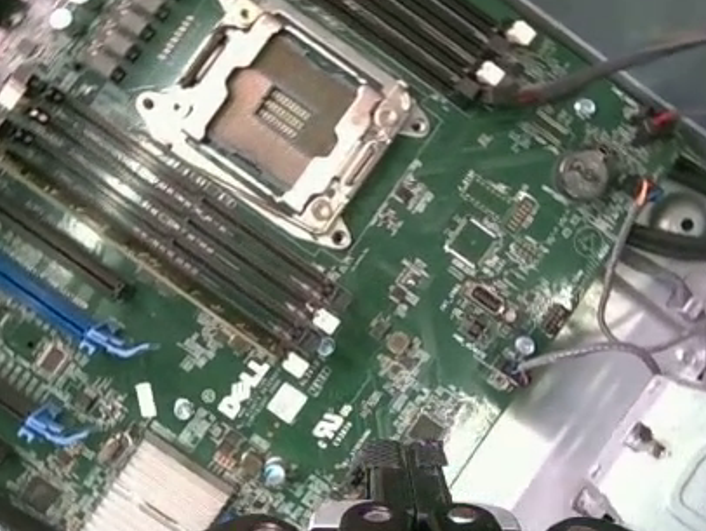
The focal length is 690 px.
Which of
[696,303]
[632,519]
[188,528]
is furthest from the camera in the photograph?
[696,303]

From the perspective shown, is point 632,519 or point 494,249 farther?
point 494,249

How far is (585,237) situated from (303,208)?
11.8cm

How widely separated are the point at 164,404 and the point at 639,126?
225mm

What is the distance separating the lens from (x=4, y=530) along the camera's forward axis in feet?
0.91

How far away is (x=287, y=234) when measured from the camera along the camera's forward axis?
0.28 metres

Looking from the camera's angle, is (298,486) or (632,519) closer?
(632,519)

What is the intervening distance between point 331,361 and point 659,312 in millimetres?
147

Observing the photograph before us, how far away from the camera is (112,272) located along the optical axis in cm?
27.5

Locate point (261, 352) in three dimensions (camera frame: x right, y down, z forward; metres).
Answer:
(-0.037, 0.035, 0.281)

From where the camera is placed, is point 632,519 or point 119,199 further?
point 119,199

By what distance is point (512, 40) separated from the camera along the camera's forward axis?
26.7cm

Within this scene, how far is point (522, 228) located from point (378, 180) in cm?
6.3

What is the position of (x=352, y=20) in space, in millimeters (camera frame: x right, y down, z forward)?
(0, -100, 276)

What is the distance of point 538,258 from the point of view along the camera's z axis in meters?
0.28

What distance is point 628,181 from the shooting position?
11.16 inches

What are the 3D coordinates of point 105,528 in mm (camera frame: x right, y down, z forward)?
(-98, 104, 274)

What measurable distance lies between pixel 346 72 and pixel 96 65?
3.94 inches

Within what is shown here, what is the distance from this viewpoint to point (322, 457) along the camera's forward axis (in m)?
0.28

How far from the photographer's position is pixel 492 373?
28.3cm

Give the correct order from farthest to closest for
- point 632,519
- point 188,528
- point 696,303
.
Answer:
point 696,303 > point 188,528 > point 632,519

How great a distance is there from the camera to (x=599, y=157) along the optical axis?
0.28m

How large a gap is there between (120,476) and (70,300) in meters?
0.07
